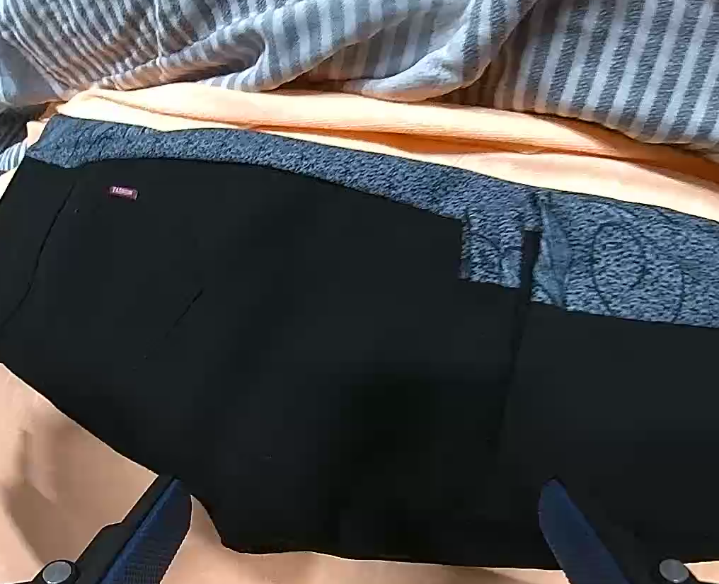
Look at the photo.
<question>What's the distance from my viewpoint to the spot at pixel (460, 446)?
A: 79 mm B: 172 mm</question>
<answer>B: 172 mm</answer>
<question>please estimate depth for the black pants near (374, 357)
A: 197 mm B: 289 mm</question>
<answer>A: 197 mm</answer>
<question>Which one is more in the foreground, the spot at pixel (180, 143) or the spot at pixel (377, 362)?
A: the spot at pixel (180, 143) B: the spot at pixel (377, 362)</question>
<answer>B: the spot at pixel (377, 362)</answer>
